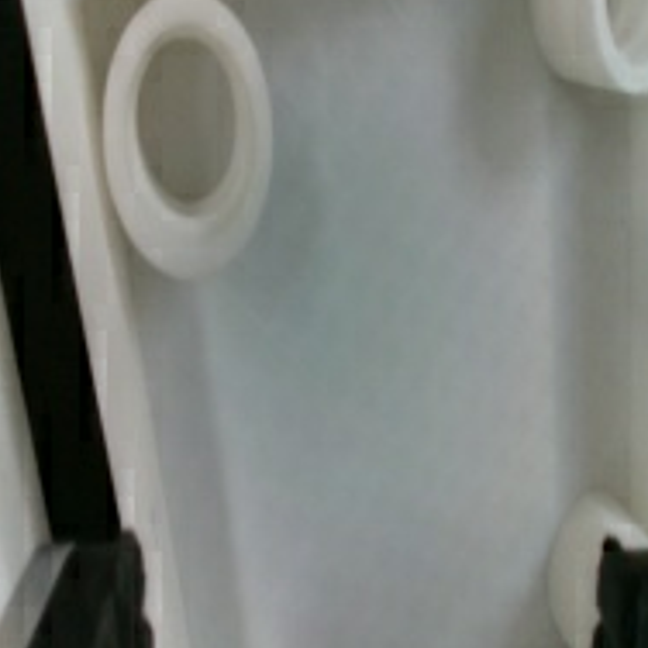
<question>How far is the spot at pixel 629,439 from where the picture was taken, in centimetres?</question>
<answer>19.5 cm.</answer>
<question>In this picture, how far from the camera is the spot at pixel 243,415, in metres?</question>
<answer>0.152 m.</answer>
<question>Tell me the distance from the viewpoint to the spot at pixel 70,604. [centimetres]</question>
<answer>7.4 cm.</answer>
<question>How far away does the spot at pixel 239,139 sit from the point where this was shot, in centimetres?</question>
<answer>13.4 cm.</answer>
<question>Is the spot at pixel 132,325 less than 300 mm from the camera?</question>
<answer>Yes.</answer>
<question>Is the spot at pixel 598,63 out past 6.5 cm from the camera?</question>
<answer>Yes.</answer>
